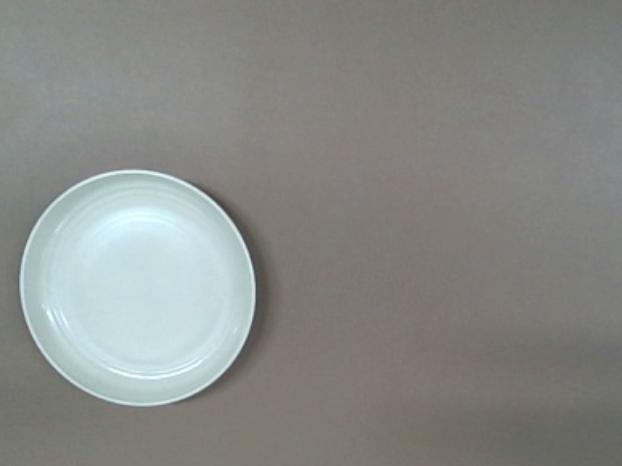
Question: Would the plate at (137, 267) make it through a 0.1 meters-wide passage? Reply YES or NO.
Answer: NO

